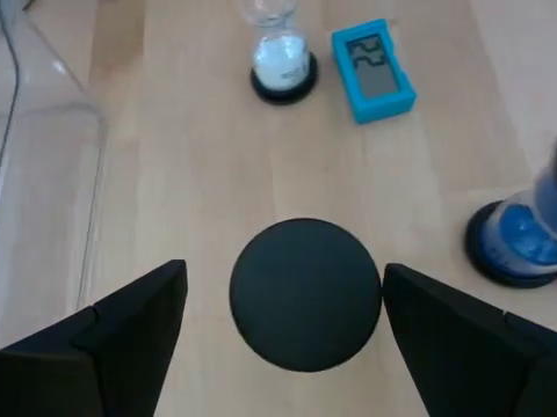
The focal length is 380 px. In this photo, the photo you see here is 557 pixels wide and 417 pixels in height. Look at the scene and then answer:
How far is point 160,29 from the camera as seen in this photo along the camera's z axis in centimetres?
29.6

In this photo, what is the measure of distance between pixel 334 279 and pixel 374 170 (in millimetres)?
132

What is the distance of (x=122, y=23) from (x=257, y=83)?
14.6 centimetres

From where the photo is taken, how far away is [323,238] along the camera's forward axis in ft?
0.38

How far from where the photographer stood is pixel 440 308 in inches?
3.18

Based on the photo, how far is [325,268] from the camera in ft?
0.37

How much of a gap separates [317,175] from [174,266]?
14.9cm

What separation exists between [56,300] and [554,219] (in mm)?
265

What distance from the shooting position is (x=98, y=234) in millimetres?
243

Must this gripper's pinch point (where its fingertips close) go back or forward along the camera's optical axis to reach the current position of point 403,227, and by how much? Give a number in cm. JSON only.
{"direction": "forward", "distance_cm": 10.5}

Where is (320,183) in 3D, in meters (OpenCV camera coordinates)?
(0.025, -0.015, 0.232)

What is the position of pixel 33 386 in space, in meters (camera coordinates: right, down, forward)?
(-0.029, 0.021, 0.042)

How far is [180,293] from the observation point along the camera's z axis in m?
0.10

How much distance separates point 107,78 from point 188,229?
151 millimetres

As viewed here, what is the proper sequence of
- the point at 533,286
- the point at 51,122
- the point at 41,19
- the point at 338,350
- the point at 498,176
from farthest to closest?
the point at 41,19
the point at 51,122
the point at 498,176
the point at 533,286
the point at 338,350

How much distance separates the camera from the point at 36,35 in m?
0.32

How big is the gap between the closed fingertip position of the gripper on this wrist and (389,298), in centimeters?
3.0

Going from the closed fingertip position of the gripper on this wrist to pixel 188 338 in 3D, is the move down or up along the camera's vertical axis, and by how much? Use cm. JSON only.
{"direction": "down", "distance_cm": 5.5}

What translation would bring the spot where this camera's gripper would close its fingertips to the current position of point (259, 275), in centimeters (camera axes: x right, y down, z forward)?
(-0.7, 0.0, 0.5)

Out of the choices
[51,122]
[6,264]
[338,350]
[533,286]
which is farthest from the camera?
[51,122]

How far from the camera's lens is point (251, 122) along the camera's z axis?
0.25 meters

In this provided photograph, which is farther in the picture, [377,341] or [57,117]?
[57,117]

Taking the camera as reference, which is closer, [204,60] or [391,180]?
[391,180]

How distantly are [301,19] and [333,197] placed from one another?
142 millimetres

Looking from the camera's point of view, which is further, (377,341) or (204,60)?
(204,60)

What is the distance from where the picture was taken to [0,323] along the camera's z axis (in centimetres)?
23.3

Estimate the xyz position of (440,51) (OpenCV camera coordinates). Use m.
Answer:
(0.103, -0.101, 0.249)
